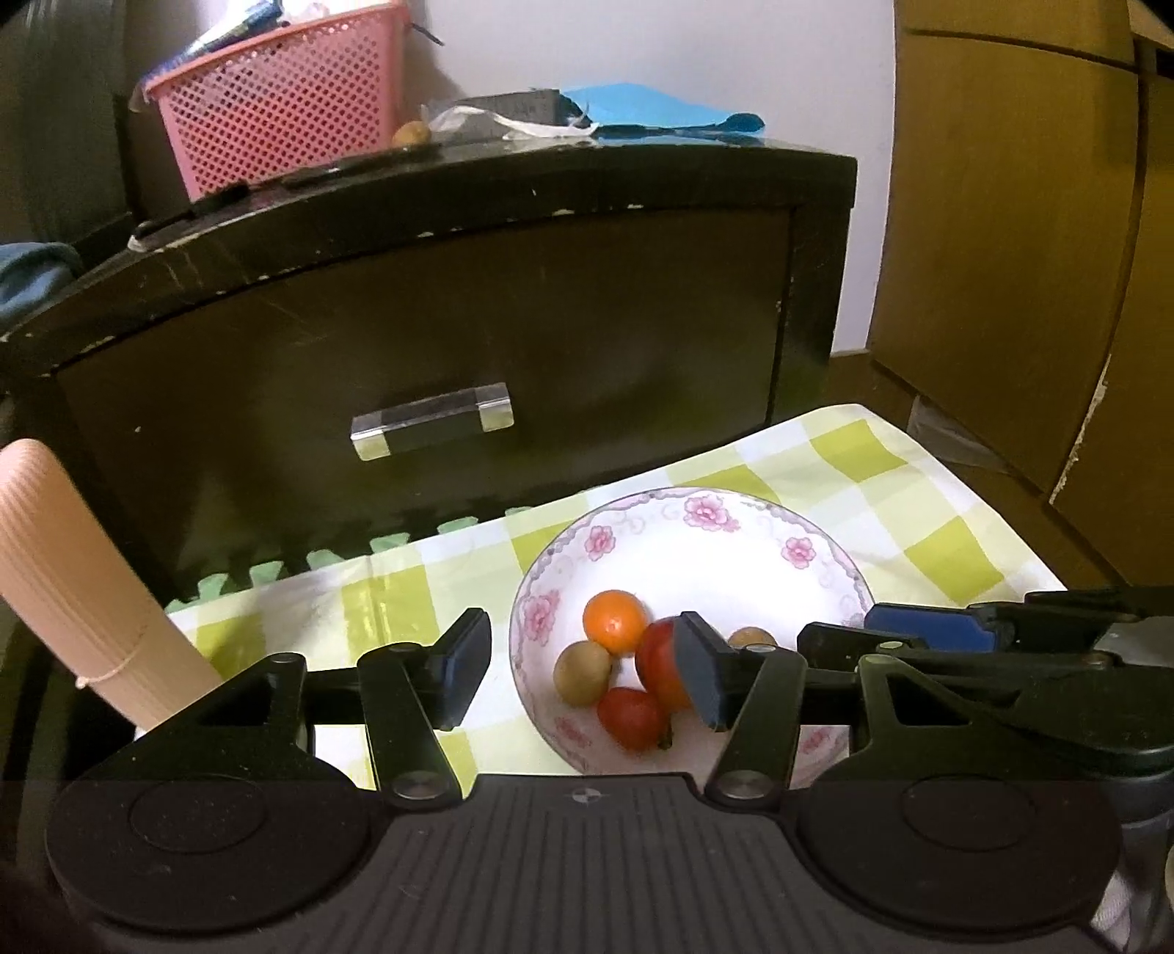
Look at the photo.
Calling sorted(objects, key=lambda o: o.y) on pixel coordinates with y pointing down, which is first, the metal handle or the red tomato at 633,717?
The metal handle.
Sweeping upward from the bottom border of the picture, would the red tomato at 633,717 be reached after the metal handle?
No.
